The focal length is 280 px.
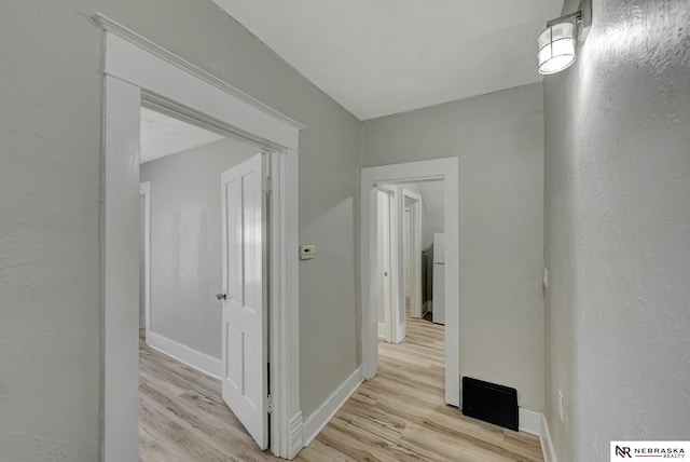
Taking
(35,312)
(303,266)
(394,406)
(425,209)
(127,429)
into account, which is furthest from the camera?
(425,209)

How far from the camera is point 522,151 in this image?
6.63 feet

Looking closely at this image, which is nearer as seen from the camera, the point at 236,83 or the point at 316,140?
the point at 236,83

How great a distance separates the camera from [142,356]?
3.28 metres

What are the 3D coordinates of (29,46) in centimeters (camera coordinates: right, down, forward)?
(-89, -52, 78)

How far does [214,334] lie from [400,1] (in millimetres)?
3147

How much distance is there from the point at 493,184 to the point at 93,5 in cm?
234

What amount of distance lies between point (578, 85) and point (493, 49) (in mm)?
760

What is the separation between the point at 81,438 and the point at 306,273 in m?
1.28

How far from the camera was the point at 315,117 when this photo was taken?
2047 millimetres

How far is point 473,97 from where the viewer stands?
86.6 inches

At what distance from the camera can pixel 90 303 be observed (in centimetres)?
88

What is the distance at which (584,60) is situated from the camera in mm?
1011

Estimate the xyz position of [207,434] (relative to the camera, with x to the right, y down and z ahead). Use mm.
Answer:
(-998, 1475, 1999)

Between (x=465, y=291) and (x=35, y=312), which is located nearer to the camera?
(x=35, y=312)

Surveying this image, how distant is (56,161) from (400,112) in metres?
2.33

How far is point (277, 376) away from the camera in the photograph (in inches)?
69.0

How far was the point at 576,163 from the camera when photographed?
111cm

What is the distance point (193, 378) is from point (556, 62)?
144 inches

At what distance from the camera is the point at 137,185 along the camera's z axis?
98 cm

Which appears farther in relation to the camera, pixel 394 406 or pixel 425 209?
pixel 425 209

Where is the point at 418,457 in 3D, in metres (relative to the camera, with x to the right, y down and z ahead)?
(0.47, 1.44, 1.75)

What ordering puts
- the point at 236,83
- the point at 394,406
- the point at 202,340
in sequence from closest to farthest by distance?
the point at 236,83
the point at 394,406
the point at 202,340
